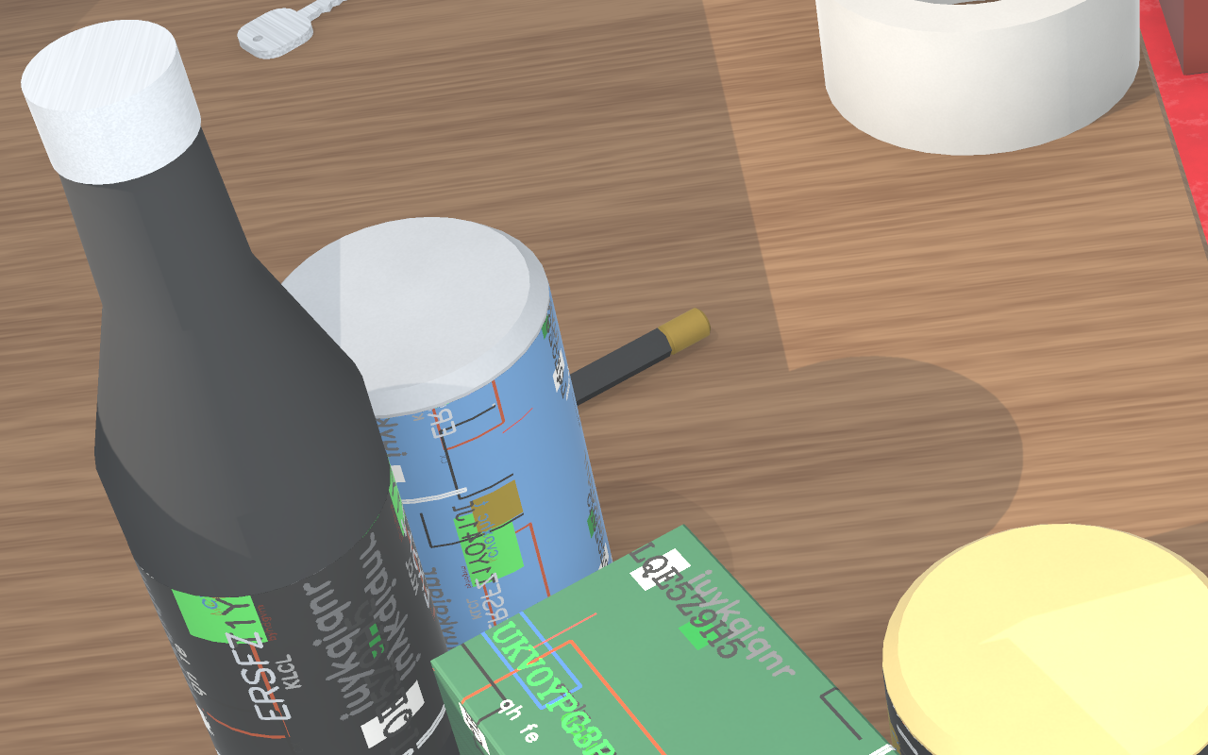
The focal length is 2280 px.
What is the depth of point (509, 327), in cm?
54.4
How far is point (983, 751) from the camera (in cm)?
52.2
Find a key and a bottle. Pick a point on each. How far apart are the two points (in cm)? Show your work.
Key: at (281, 29), depth ≈ 86.7 cm
Bottle: at (234, 431), depth ≈ 46.2 cm
Difference in the image plane ≈ 15.1 cm
Depth difference = 86.7 - 46.2 = 40.5 cm
Total distance = √(difference in the image plane² + depth difference²) = √(15.1² + 40.5²) = 43.2 cm
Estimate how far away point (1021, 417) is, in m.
0.651
